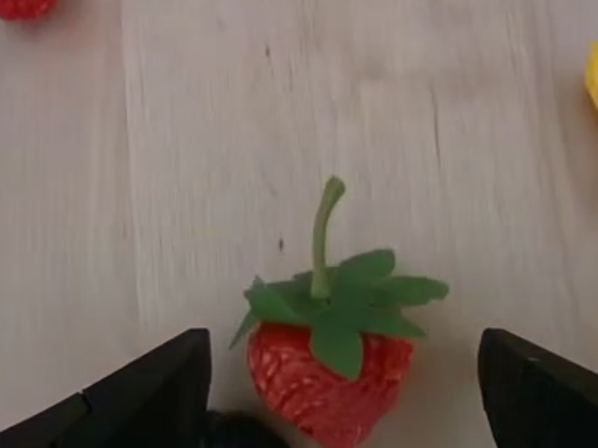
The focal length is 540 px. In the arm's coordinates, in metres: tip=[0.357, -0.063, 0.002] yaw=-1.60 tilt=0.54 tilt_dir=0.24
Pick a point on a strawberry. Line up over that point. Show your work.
Strawberry: pixel (328, 366)
Where the gripper would land: (349, 357)
Offset right in the image ≈ -0.002 m
Offset up in the image ≈ -0.002 m
Image right, in the arm's axes = (cos(yaw), sin(yaw)) = (cos(-1.60), sin(-1.60)) = (-0.029, -1.000)
Image up, in the arm's axes = (-sin(yaw), cos(yaw)) = (1.000, -0.029)
Move = offset right · image right + offset up · image up = -0.002 · (-0.029, -1.000) + (-0.002) · (1.000, -0.029) = (-0.002, 0.002) m
Target = tip + move = (0.357, -0.063) + (-0.002, 0.002) = (0.355, -0.061) m
Distance to move = √((-0.002)² + 0.002²) = 0.003 m
Lined up before the move (within 0.02 m)? 0.003 < 0.02, so yes
